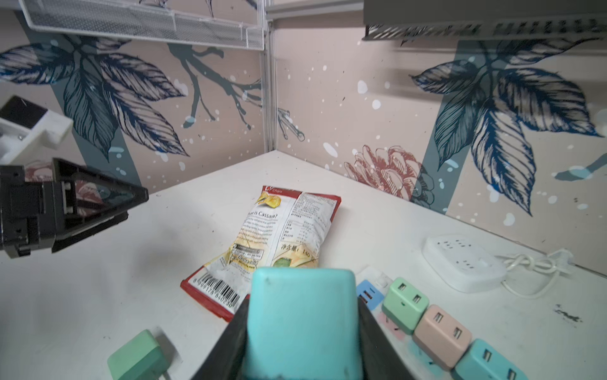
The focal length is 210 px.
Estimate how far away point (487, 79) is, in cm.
42.9
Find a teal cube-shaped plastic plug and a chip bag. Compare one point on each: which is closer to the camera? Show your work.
Teal cube-shaped plastic plug: at (405, 302), depth: about 24.2 cm
Chip bag: at (287, 222), depth: about 36.5 cm
Compare the depths: 24.2 < 36.5
Answer: teal cube-shaped plastic plug
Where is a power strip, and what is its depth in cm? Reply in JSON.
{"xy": [471, 271], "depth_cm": 33.4}
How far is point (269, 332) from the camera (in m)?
0.073
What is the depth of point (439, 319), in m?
0.225
